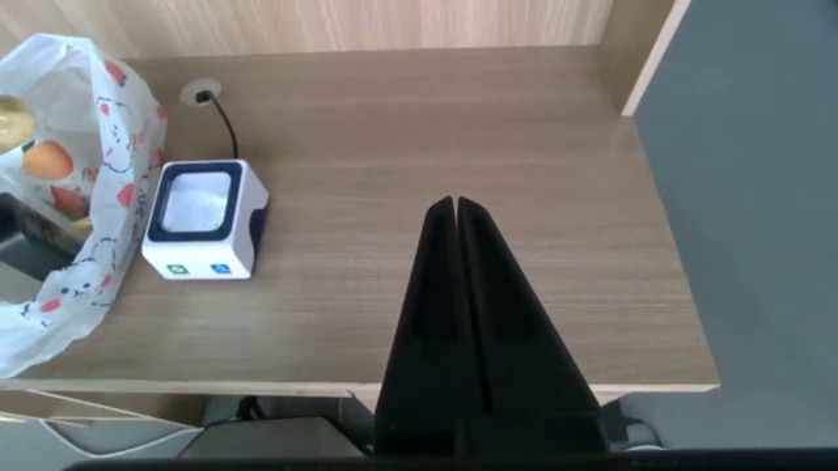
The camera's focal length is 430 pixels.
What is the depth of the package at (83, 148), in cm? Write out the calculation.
Actual size ~ 29.1 cm
Edges: (83, 38), (83, 336)
Size in the image = 336 - 38 = 298 px
Distance = focal length * actual size / size in the image = 430 * 29.1 / 298 = 42.0 cm
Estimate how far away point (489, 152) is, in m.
0.52
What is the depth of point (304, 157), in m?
0.53
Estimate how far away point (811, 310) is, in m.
1.13
